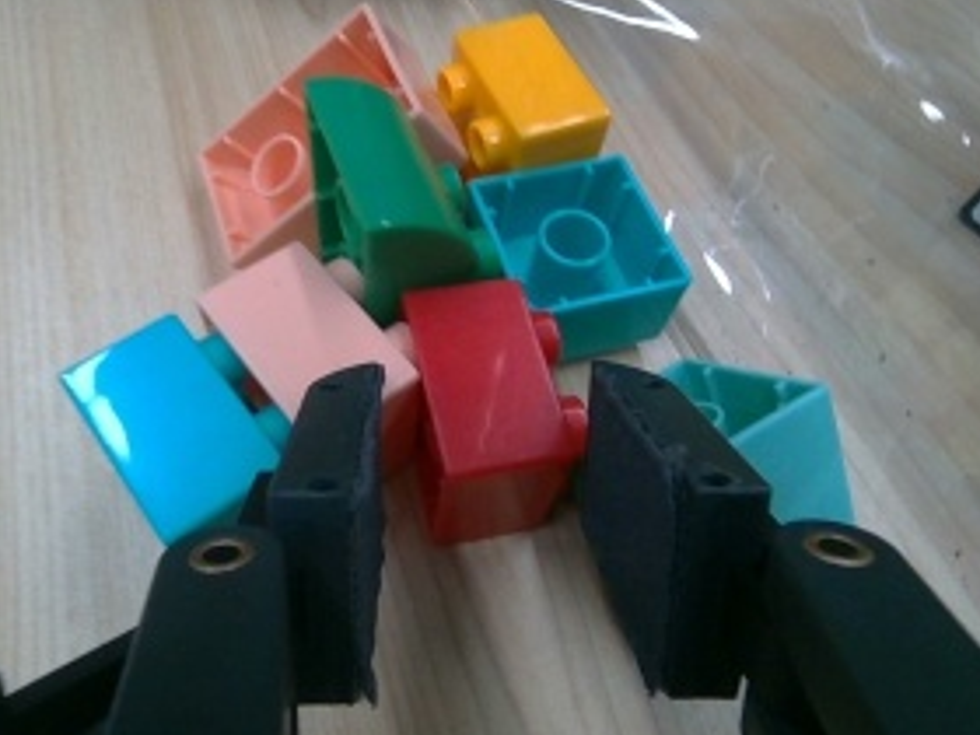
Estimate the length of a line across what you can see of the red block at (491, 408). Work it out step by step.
Real size ~ 1.8 cm
Edge pixels: (428, 416), (567, 399)
Apparent size = sqrt((567 - 428)**2 + (416 - 399)**2) = 140 px
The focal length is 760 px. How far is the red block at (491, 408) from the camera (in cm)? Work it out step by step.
Depth = focal length * real size / apparent size = 760 * 1.8 / 140 = 9.8 cm
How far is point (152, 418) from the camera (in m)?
0.105
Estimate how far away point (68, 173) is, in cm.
16.8
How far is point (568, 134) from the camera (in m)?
0.140
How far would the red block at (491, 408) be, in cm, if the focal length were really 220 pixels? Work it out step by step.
Depth = focal length * real size / apparent size = 220 * 1.8 / 140 = 2.8 cm
